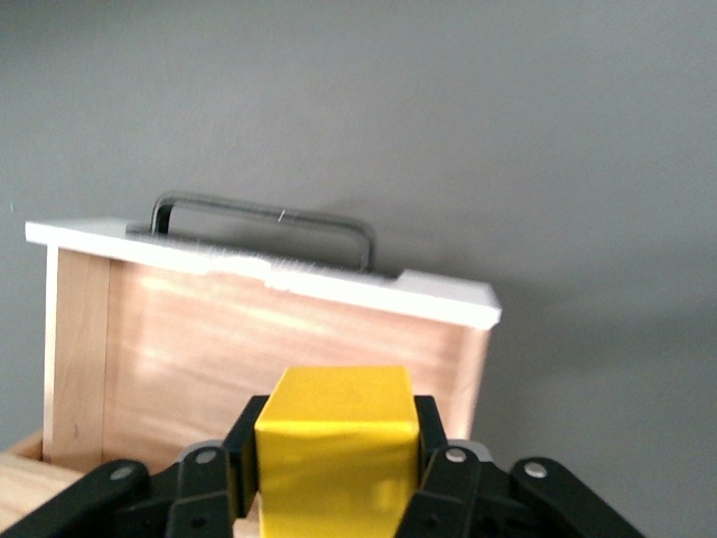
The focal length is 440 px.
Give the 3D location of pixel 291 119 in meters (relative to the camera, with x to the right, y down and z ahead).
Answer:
(-0.067, -0.145, 0.415)

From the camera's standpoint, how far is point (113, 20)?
1.394 ft

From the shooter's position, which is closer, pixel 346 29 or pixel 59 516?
pixel 59 516

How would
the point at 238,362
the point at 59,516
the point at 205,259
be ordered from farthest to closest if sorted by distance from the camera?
the point at 238,362
the point at 205,259
the point at 59,516

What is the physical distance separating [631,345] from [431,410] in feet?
1.148

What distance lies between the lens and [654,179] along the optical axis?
374 millimetres

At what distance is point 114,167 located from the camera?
1.504ft

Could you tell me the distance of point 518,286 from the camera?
1.356ft

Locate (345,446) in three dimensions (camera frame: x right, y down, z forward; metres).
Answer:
(-0.005, 0.052, 0.128)

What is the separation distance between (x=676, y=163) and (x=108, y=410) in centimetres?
53.8

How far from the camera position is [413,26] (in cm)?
38.0

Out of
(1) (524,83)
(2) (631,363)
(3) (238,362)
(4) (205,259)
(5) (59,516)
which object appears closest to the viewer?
(5) (59,516)

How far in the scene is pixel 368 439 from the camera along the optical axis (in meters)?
0.127

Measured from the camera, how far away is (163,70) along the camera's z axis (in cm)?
42.7

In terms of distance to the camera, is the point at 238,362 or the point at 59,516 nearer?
the point at 59,516

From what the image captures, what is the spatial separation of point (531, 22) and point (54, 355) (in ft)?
1.530

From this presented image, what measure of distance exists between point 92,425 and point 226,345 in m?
0.145

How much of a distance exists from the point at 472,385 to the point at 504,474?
0.538ft

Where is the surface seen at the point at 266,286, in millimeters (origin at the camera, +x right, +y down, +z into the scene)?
(-74, 12, 335)

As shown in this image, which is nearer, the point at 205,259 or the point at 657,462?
the point at 205,259

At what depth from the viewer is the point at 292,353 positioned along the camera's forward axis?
0.341 m

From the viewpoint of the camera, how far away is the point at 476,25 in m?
0.371

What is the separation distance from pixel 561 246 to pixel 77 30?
0.521 m
